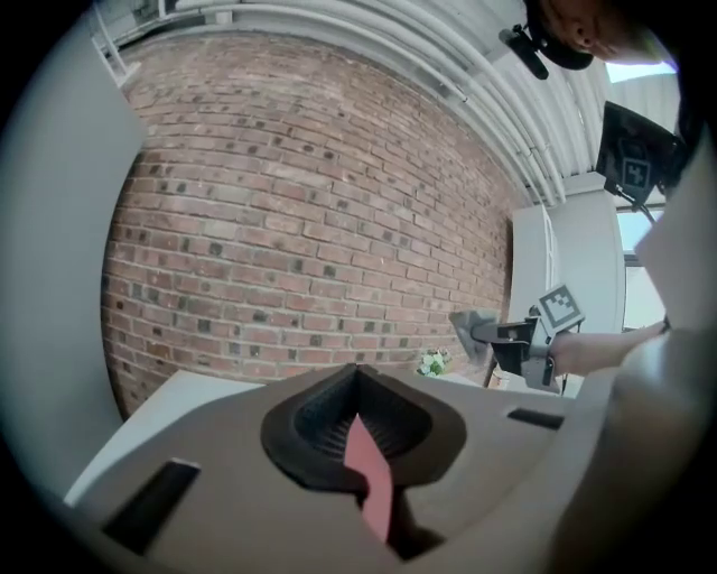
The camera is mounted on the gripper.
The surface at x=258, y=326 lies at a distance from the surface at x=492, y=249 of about 54.6in.
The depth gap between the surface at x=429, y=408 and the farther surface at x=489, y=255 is 35.1in.
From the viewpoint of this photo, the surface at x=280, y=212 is 19.0in away.
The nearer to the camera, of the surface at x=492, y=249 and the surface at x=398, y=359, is the surface at x=398, y=359.
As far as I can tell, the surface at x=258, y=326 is 18.6in from the camera.
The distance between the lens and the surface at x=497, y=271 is 39.7in.
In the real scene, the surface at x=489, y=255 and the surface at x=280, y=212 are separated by 47.9in, point to point.
